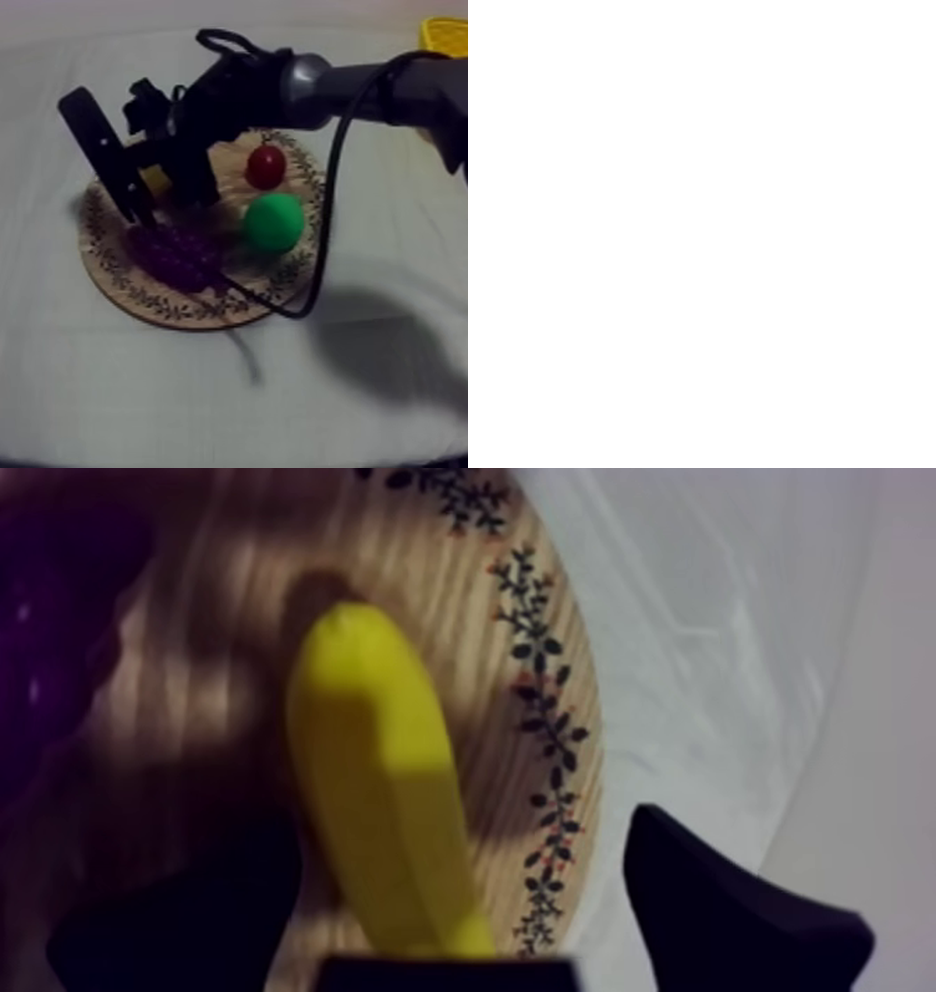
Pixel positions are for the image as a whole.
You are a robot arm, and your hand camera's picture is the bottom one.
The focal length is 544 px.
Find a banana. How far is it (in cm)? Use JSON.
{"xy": [381, 796], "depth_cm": 10.6}
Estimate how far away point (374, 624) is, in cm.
9.0
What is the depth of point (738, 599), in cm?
23.9
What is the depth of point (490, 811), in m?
0.169
